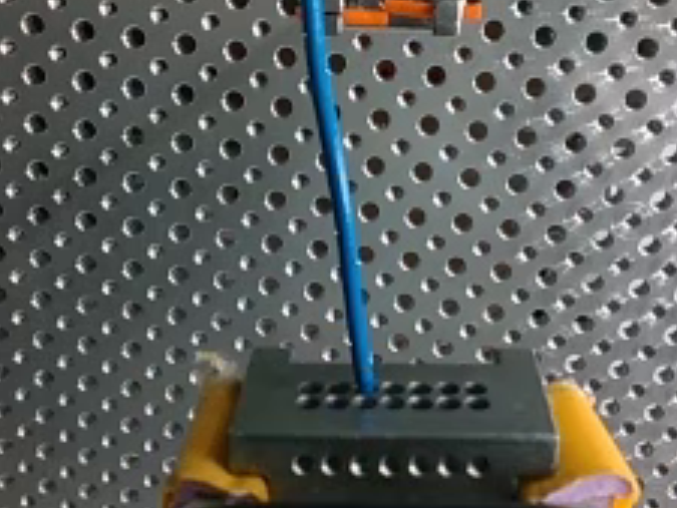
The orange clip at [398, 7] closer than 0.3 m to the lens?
Yep
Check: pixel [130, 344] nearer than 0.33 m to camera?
Nope
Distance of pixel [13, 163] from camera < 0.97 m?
Yep
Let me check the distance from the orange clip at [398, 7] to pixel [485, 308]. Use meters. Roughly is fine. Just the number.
0.22
